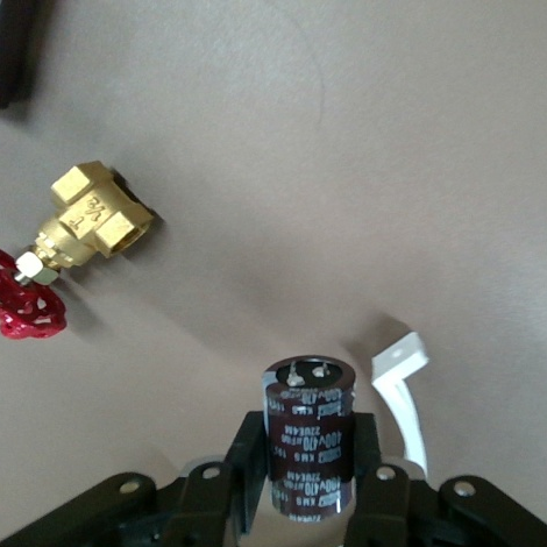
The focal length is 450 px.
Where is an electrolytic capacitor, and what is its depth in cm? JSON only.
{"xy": [307, 433], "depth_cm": 13.8}
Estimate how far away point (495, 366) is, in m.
0.22
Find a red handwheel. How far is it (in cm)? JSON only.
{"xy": [9, 305], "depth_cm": 18.1}
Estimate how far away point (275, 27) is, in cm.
18.6
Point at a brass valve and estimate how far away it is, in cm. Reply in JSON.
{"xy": [89, 220], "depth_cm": 18.4}
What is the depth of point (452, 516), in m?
0.10
